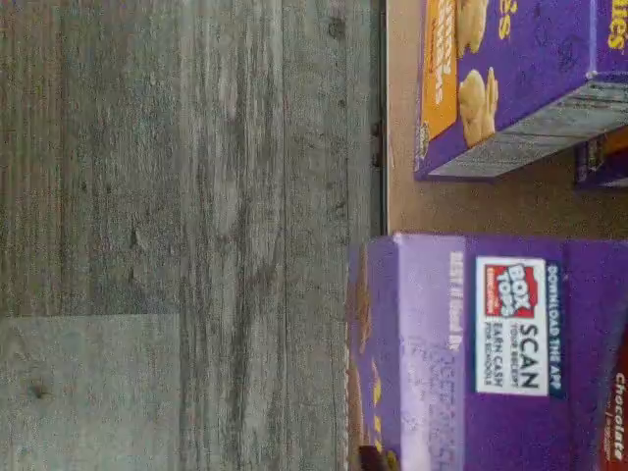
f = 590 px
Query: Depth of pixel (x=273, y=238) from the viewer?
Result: 43.3 centimeters or so.
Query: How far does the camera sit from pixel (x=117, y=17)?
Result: About 42.5 centimeters.
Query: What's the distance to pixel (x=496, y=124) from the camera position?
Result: The camera is 24.4 centimeters from pixel (x=496, y=124).
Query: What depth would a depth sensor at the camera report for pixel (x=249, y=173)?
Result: The camera is 43.2 centimeters from pixel (x=249, y=173).
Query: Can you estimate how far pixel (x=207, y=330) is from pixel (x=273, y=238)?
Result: My estimate is 8.1 centimeters.
